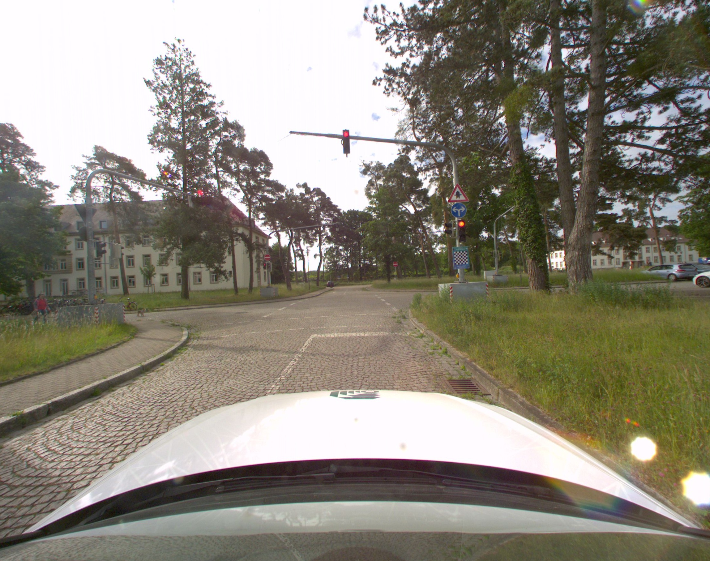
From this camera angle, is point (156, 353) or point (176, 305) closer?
point (156, 353)

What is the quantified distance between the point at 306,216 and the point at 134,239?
28.8 metres

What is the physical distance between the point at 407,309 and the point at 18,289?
3225cm

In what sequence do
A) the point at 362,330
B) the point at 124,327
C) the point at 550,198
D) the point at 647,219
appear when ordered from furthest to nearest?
the point at 647,219, the point at 550,198, the point at 124,327, the point at 362,330

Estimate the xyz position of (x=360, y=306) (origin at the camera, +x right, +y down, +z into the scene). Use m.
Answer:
(0.26, 1.38, 15.91)

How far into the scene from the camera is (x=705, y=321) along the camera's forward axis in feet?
18.2

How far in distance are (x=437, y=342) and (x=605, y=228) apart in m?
38.1

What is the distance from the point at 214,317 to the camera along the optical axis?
14903 mm

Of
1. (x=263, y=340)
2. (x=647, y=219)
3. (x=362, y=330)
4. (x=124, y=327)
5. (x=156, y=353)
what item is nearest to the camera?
(x=156, y=353)

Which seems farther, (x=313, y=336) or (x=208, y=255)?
(x=208, y=255)

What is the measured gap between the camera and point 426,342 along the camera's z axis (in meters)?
7.20

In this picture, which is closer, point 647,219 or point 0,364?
point 0,364

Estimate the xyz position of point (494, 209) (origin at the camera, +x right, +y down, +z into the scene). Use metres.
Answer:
(18.34, -9.30, 39.68)

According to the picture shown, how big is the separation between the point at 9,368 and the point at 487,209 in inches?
1679

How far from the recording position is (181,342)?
27.6 feet

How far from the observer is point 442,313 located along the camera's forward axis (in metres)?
8.52

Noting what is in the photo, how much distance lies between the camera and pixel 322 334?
8375 mm

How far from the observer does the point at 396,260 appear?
137 feet

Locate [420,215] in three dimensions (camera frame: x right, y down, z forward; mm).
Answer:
(8841, -8728, 40633)

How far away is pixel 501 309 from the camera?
9172 mm

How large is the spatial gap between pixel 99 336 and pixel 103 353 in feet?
6.69

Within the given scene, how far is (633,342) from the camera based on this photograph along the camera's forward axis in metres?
4.64

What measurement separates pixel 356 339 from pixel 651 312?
6.59 m
